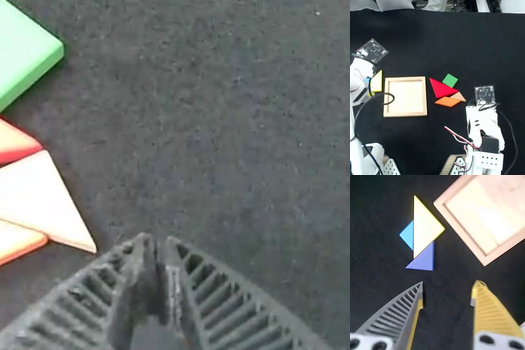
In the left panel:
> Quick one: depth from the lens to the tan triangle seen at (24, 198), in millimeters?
163
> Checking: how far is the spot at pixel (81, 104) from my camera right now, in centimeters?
18.1
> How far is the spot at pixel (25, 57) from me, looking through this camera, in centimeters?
17.7
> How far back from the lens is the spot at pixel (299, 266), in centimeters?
16.8
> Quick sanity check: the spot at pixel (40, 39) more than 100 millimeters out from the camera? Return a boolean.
True
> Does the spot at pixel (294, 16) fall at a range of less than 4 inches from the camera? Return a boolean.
False
